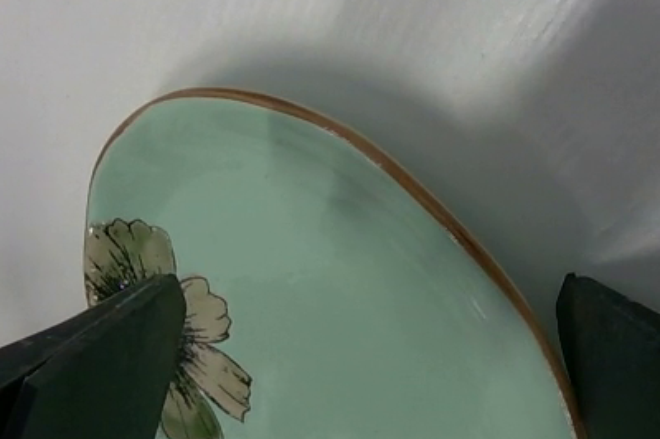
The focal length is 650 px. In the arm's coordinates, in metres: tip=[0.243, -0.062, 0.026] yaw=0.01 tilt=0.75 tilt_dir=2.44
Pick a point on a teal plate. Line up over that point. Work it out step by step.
Teal plate: at (370, 434)
Spot straight below the gripper: (403, 262)
Error right in the image ≈ -0.013 m
Error up in the image ≈ -0.063 m
Image right, in the arm's axes = (cos(yaw), sin(yaw)) = (cos(0.01), sin(0.01)) = (1.000, 0.010)
Image up, in the arm's axes = (-sin(yaw), cos(yaw)) = (-0.010, 1.000)
Move = error right × image right + error up × image up = -0.013 × (1.000, 0.010) + (-0.063) × (-0.010, 1.000) = (-0.012, -0.063) m
Goal = tip + move = (0.243, -0.062) + (-0.012, -0.063) = (0.231, -0.125) m
Distance to move = √((-0.012)² + (-0.063)²) = 0.064 m
Already lined up (within 0.02 m)? 0.064 ≥ 0.02, so no
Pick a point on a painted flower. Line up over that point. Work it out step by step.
Painted flower: at (126, 253)
Spot straight below the gripper: (403, 262)
Error right in the image ≈ -0.107 m
Error up in the image ≈ -0.026 m
Image right, in the arm's axes = (cos(yaw), sin(yaw)) = (cos(0.01), sin(0.01)) = (1.000, 0.010)
Image up, in the arm's axes = (-sin(yaw), cos(yaw)) = (-0.010, 1.000)
Move = error right × image right + error up × image up = -0.107 × (1.000, 0.010) + (-0.026) × (-0.010, 1.000) = (-0.107, -0.027) m
Goal = tip + move = (0.243, -0.062) + (-0.107, -0.027) = (0.136, -0.089) m
Distance to move = √((-0.107)² + (-0.027)²) = 0.110 m
Already lined up (within 0.02 m)? 0.110 ≥ 0.02, so no
